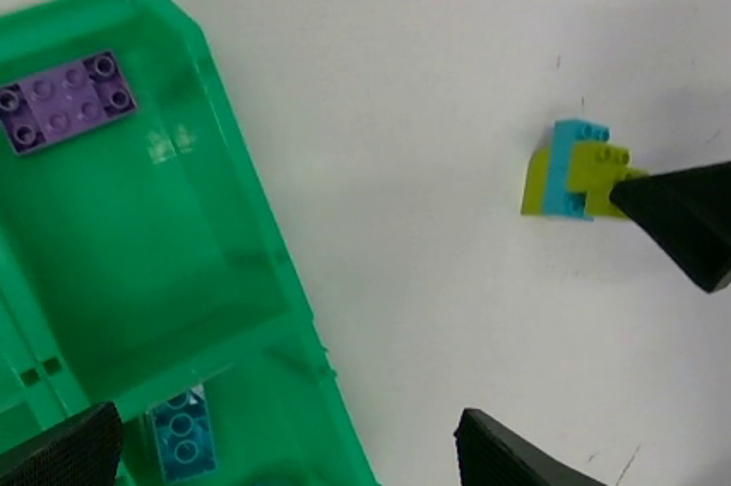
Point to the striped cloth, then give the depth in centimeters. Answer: No striped cloth visible.
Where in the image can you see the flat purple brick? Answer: <67, 96>
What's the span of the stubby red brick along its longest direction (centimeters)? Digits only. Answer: Not in this picture.
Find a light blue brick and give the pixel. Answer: <184, 435>
